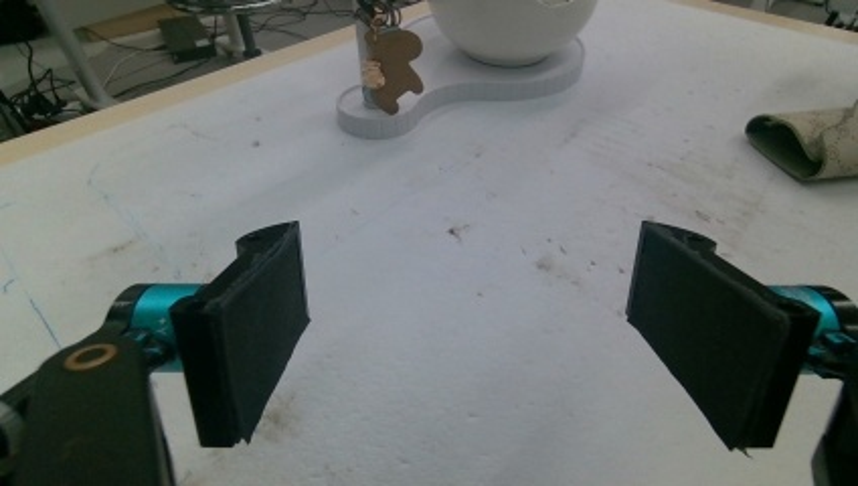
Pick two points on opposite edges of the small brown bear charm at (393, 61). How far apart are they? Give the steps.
Real size ≈ 5.2 cm
Endpoints: (393, 29), (393, 112)
Apparent size = 112 - 29 = 83 px
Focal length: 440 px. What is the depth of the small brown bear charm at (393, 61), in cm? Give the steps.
Depth = focal length · real size / apparent size = 440 · 5.2 / 83 = 27.6 cm
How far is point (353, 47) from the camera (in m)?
0.421
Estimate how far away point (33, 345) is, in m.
0.187
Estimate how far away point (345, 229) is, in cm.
24.1
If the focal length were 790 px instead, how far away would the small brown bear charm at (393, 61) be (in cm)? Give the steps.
Depth = focal length · real size / apparent size = 790 · 5.2 / 83 = 49.5 cm
